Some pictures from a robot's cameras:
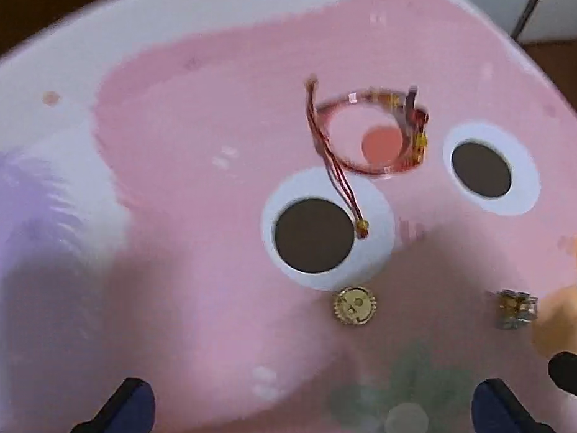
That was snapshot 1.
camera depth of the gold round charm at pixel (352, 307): 18.2 cm
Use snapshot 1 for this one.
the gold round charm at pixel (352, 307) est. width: 2.1 cm
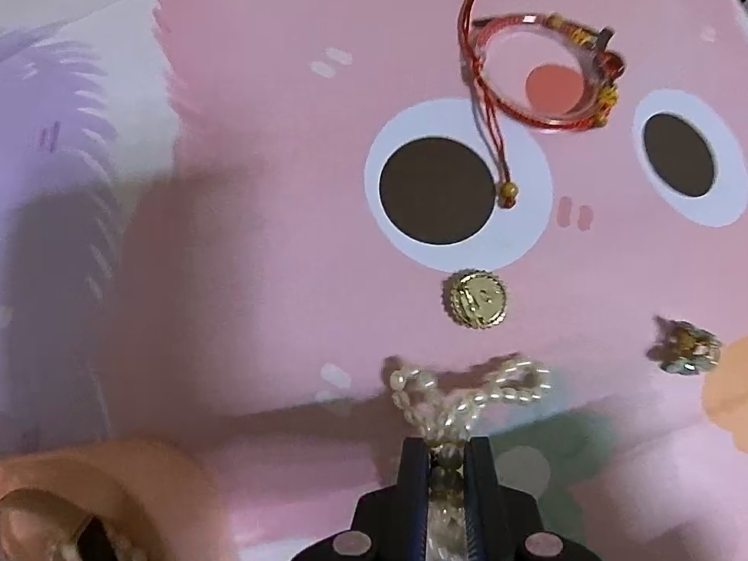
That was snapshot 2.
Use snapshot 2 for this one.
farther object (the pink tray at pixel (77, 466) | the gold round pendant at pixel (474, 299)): The gold round pendant
